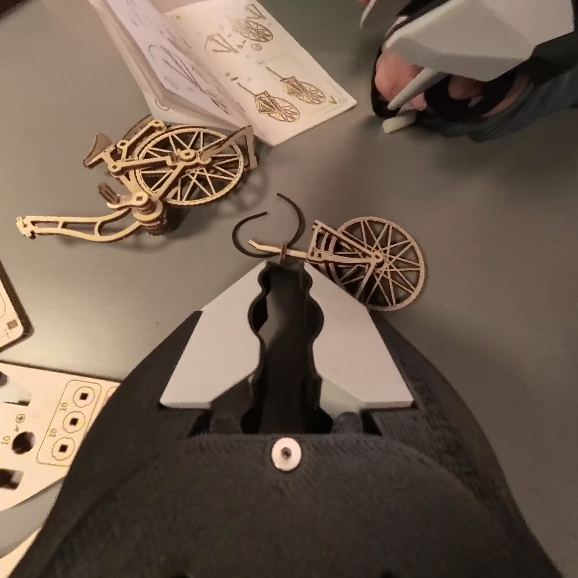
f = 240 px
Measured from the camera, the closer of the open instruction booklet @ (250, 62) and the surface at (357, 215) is the surface at (357, 215).
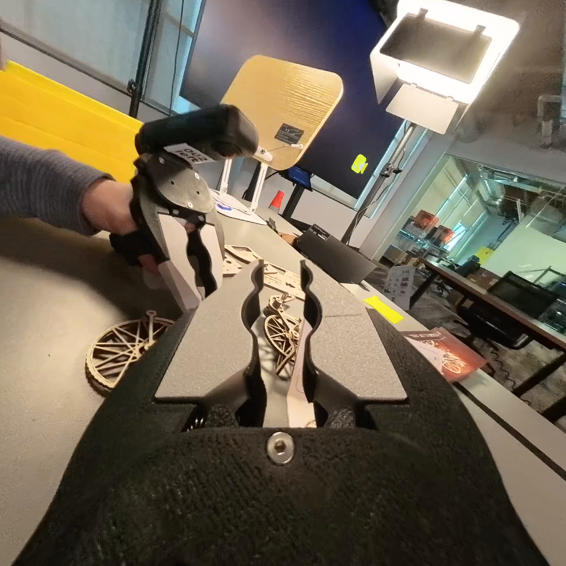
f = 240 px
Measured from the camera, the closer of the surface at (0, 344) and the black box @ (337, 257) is the surface at (0, 344).
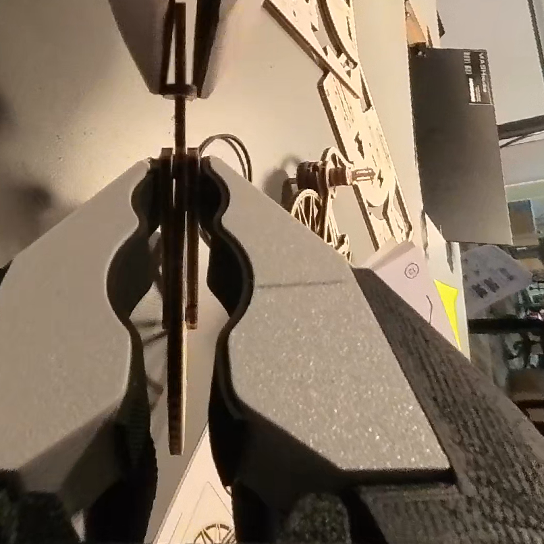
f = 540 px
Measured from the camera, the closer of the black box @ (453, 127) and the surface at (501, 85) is the black box @ (453, 127).
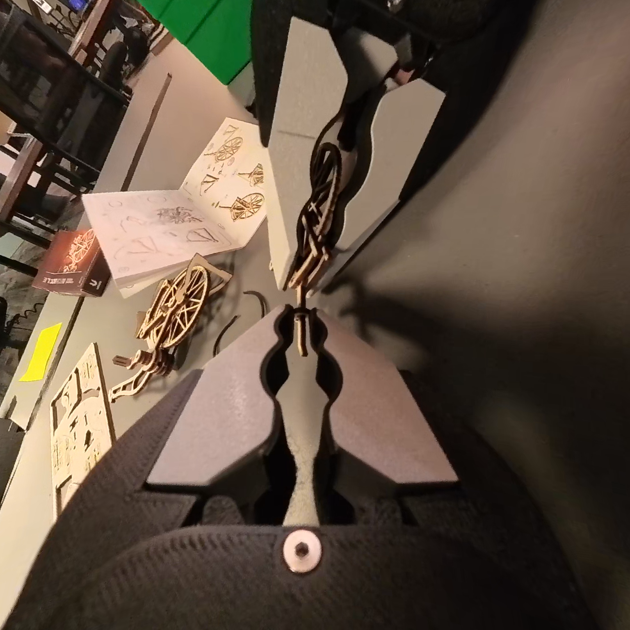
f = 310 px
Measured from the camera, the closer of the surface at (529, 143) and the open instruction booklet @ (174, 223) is the surface at (529, 143).
